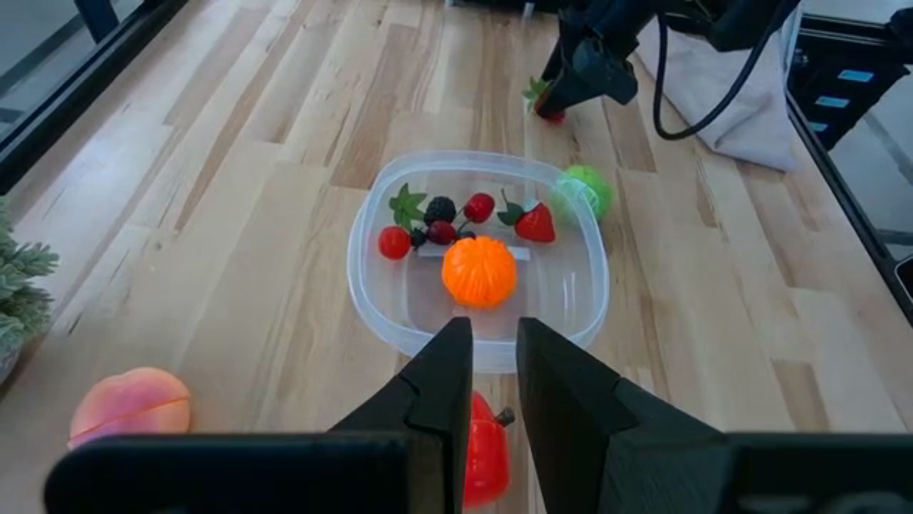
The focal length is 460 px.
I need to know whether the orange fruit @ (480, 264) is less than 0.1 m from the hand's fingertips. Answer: no
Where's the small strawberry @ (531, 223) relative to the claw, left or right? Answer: right
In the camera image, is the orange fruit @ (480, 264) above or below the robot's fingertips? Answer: above
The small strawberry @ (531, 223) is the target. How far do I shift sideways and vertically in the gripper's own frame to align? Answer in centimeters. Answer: 4.4 cm to the right, 3.9 cm down
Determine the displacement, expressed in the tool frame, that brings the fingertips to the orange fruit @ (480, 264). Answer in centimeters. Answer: 0.2 cm to the right, 5.2 cm down, 19.4 cm forward
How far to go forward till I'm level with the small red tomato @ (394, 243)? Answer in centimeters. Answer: about 23.0 cm
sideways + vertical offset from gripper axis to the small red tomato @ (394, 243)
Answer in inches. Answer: 2.3 in to the left, 1.9 in down
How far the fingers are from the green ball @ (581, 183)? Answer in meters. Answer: about 0.289 m
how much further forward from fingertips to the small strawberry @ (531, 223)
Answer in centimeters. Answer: about 24.9 cm
